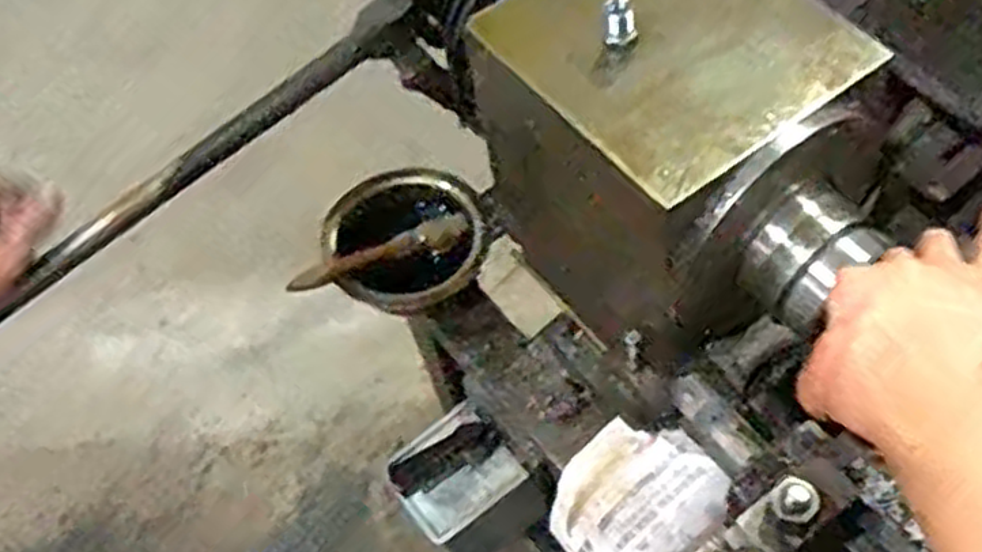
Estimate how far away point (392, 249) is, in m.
0.723
